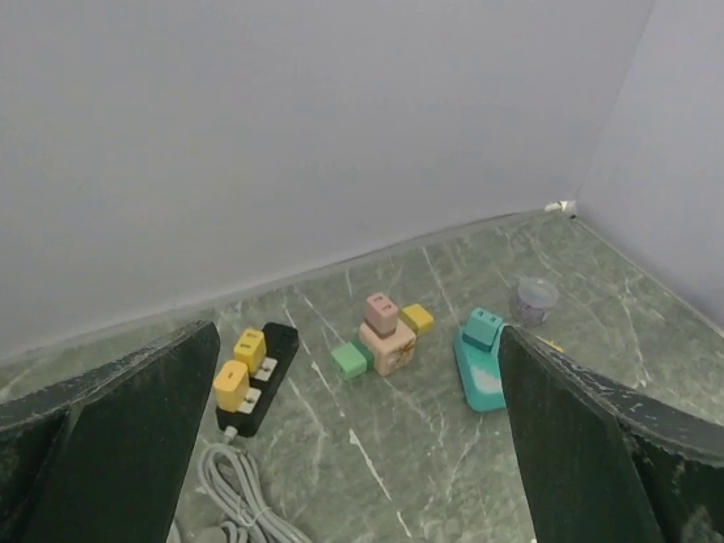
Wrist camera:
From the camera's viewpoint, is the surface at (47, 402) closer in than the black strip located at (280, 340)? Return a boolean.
true

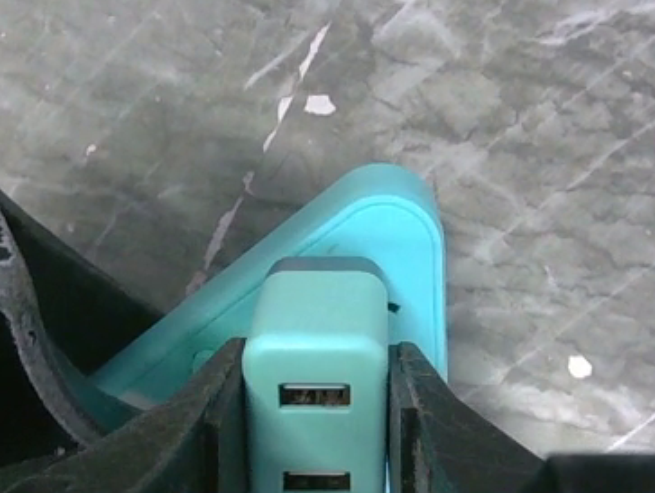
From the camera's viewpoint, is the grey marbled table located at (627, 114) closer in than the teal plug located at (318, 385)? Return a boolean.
false

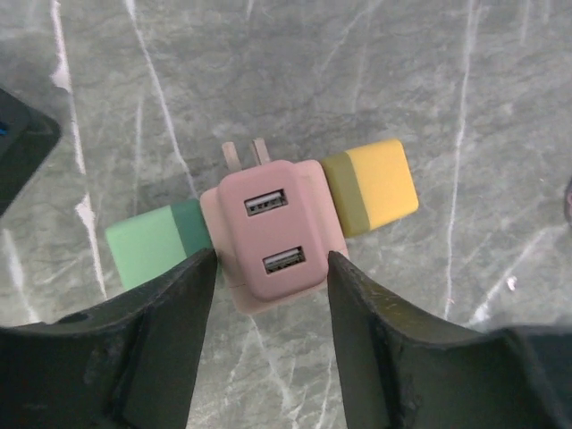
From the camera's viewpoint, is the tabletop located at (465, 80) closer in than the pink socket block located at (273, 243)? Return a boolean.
false

